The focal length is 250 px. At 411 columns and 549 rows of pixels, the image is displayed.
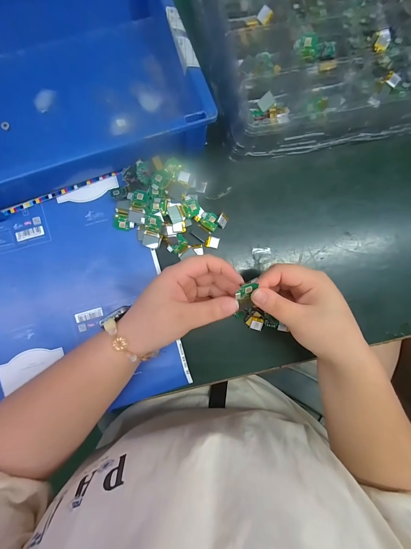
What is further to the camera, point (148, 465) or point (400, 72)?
point (400, 72)

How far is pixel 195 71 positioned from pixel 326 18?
184 mm

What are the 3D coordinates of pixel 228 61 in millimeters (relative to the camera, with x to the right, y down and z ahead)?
(25, -240, 279)

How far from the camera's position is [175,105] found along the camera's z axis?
0.31 metres

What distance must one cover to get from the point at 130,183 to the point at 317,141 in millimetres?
240

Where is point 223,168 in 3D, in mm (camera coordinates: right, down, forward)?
(24, -139, 328)

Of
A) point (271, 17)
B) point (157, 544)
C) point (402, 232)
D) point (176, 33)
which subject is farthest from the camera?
point (402, 232)

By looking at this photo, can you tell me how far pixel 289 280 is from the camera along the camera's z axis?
0.24 metres

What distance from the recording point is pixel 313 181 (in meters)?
0.34

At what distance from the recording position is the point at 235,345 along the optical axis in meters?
0.32

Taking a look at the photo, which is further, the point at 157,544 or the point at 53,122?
the point at 53,122

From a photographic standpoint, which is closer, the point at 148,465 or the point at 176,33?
the point at 148,465

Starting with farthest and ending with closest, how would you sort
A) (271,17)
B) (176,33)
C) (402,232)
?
(402,232)
(271,17)
(176,33)

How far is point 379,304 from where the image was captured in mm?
347

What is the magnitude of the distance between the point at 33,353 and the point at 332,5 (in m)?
0.55

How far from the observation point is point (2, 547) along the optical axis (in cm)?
18.0

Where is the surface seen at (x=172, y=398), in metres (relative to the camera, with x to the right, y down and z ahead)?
(-0.052, 0.197, 0.393)

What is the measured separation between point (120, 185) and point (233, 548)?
0.36m

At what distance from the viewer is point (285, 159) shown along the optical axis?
1.091 ft

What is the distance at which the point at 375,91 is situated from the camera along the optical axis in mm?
296

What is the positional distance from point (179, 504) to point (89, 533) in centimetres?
6.2

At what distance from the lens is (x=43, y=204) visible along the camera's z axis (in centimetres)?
30.4

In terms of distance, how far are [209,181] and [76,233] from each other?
179mm
